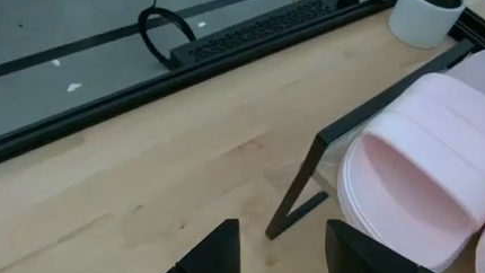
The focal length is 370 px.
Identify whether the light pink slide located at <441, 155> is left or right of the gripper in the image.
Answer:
Right
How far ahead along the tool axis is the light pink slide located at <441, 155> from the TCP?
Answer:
11.8 centimetres
